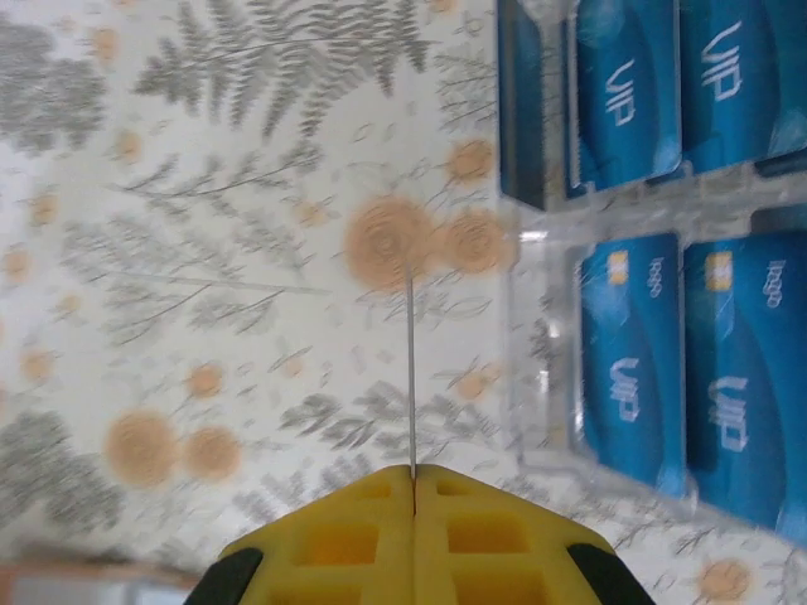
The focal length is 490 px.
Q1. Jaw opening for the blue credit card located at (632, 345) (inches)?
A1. Roughly 1.4 inches.

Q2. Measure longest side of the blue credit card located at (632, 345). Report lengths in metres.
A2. Roughly 0.083 metres.

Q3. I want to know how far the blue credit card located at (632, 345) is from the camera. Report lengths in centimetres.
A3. Roughly 17.1 centimetres.

